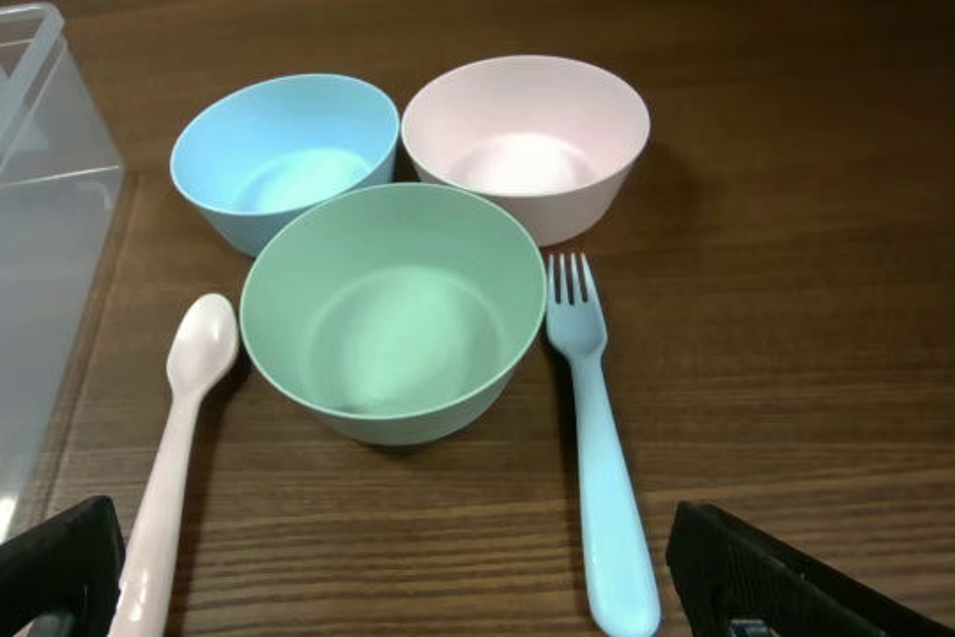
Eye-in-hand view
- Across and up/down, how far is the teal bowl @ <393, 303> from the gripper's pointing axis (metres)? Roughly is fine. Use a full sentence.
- In the tool frame, pointing the fingers straight at the teal bowl @ <393, 303> calls for a shift of 0.01 metres to the left and 0.04 metres down.
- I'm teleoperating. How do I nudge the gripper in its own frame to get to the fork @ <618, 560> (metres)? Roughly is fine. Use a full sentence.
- Along the gripper's own axes, the fork @ <618, 560> is offset from the fingertips by 0.07 metres to the right, 0.08 metres down and 0.07 metres forward.
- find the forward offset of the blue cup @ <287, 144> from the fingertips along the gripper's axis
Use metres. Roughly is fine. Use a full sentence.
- The remaining forward travel before the fingers are even with the blue cup @ <287, 144> is 0.29 metres.
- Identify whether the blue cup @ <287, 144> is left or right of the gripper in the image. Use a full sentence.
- In the photo, the blue cup @ <287, 144> is found to the left of the gripper.
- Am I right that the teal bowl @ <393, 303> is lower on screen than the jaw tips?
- No.
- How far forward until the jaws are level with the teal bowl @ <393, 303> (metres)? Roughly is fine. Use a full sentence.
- The along-axis distance from the fingertips to the teal bowl @ <393, 303> works out to 0.18 metres.
